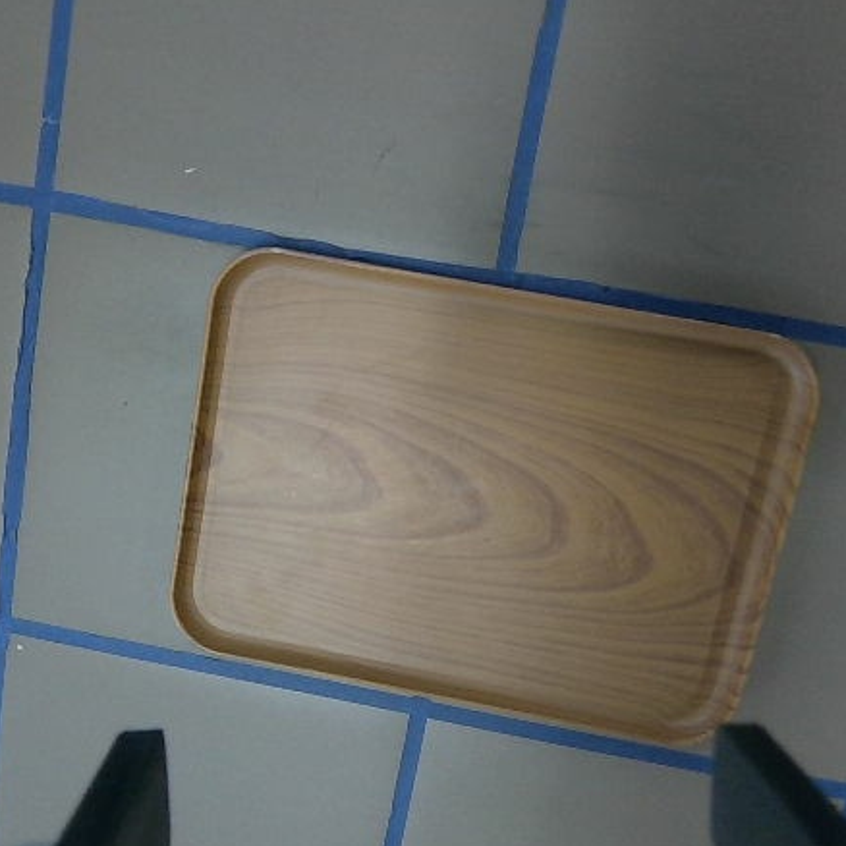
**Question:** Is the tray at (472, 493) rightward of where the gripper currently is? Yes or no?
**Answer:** yes

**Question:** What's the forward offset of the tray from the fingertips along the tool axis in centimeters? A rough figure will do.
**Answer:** 31

